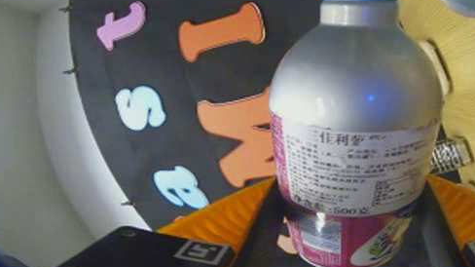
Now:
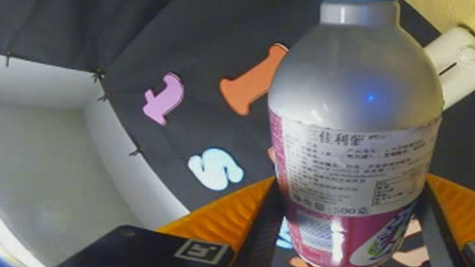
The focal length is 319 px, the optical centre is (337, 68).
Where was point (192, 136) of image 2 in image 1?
[131, 69]
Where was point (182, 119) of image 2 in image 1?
[129, 49]
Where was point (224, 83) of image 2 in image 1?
[185, 26]
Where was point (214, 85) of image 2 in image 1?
[175, 25]
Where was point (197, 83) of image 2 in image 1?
[159, 19]
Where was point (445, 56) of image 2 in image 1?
hidden
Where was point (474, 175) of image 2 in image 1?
hidden
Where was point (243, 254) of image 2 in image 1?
on the gripper
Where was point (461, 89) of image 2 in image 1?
hidden
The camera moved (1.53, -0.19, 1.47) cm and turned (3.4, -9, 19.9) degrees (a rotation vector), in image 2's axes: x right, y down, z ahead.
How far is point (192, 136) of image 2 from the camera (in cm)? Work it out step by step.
Match in image 1: (131, 69)
Lens distortion: too large to triangulate
Depth ~ 98.5 cm
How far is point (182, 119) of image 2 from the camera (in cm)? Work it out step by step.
Match in image 1: (129, 49)
Lens distortion: too large to triangulate
Depth ~ 99.3 cm
